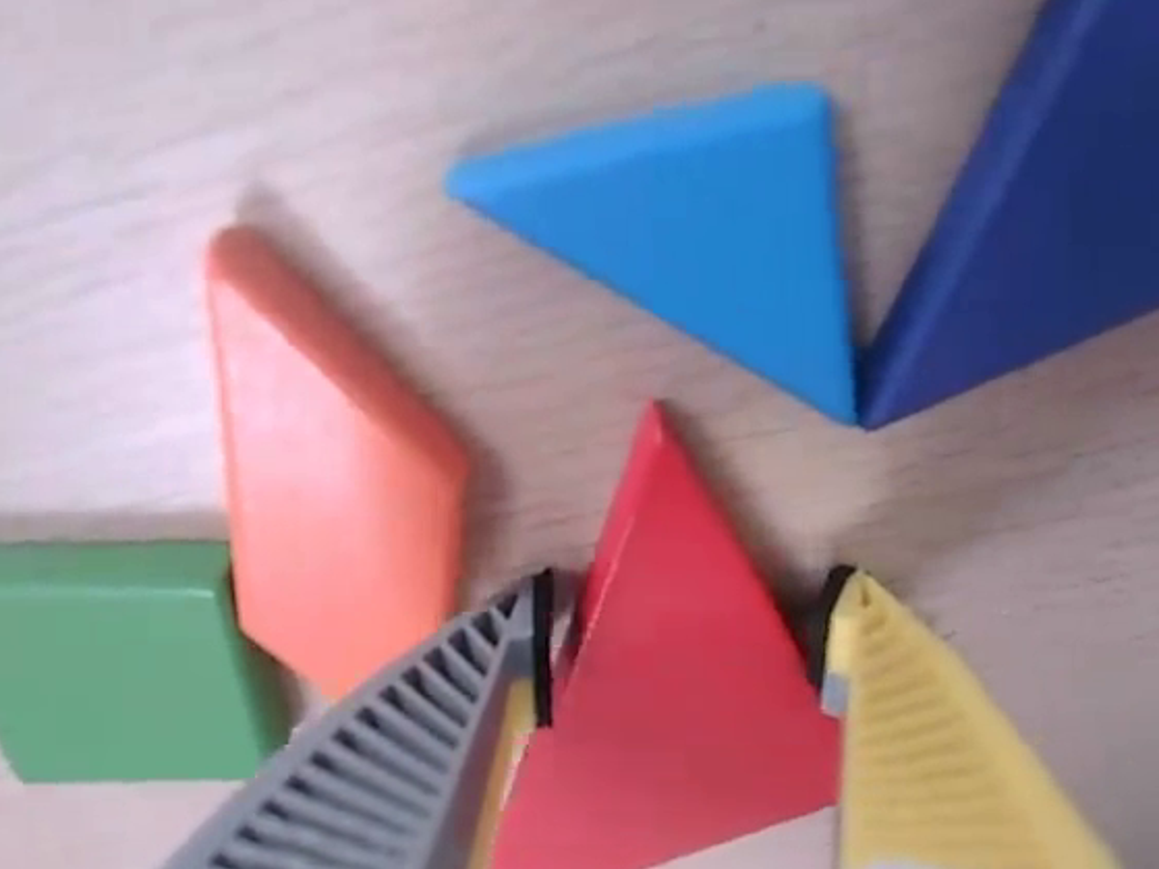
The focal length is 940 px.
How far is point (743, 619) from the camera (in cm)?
11.4
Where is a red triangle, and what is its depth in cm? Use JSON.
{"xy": [672, 731], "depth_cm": 12.5}
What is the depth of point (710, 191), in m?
0.083
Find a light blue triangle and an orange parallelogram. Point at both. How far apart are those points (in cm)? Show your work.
Light blue triangle: pixel (693, 218), depth: about 8.4 cm
Orange parallelogram: pixel (332, 482), depth: about 9.9 cm
Difference in the image plane: about 4.3 cm
Depth difference = 9.9 - 8.4 = 1.5 cm
Distance = sqrt(difference in the image plane^2 + depth difference^2) = sqrt(4.3^2 + 1.5^2) = 4.6 cm
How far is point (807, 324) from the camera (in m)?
0.091
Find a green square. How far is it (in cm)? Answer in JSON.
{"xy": [92, 654], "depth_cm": 11.1}
